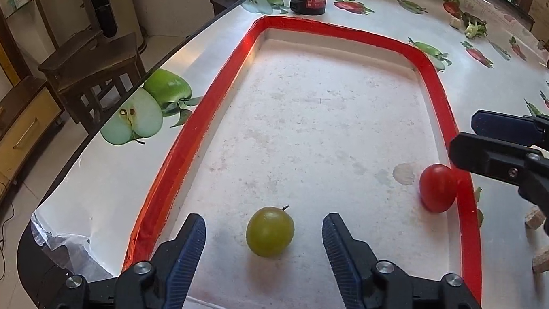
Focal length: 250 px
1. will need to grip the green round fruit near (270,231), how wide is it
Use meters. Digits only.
0.027
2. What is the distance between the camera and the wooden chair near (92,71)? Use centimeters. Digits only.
77.8
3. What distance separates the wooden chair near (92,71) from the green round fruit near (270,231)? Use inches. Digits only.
39.8
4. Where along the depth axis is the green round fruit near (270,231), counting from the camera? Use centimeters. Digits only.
12.6
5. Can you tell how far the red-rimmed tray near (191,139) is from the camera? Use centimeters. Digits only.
16.4
